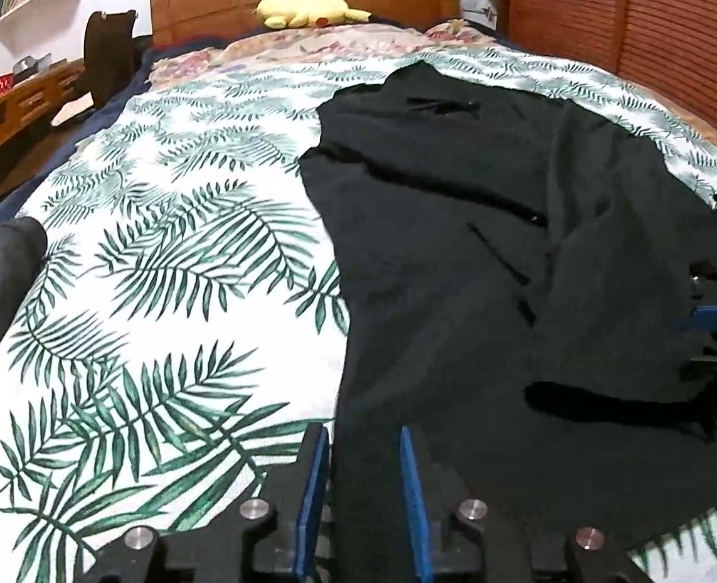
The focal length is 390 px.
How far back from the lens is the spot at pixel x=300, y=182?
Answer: About 32.8 cm.
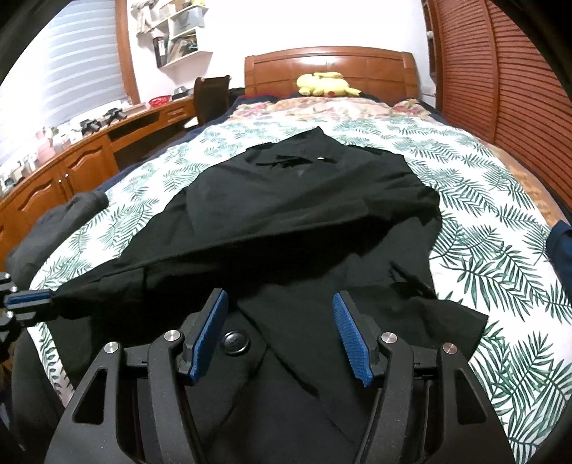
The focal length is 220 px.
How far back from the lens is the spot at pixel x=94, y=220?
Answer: About 39.0 cm.
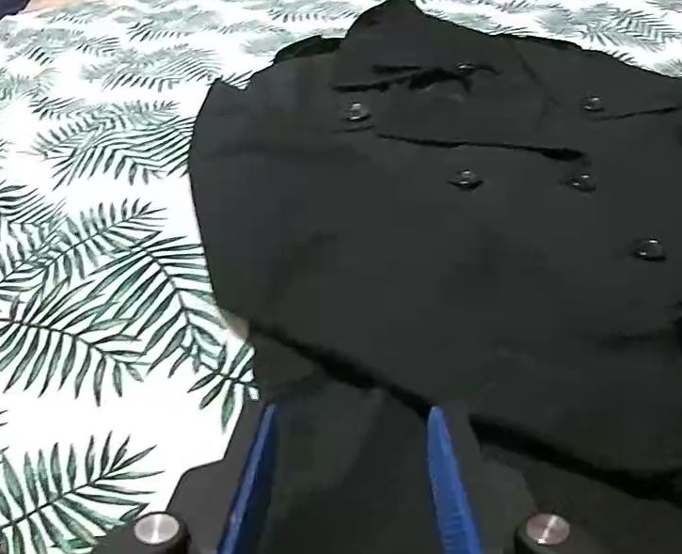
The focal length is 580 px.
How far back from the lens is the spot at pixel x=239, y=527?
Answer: About 8.2 cm.
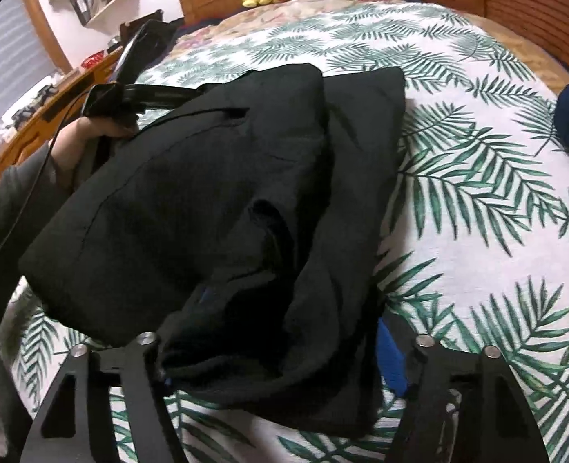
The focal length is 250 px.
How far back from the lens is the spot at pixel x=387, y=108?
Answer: About 17.4 cm.
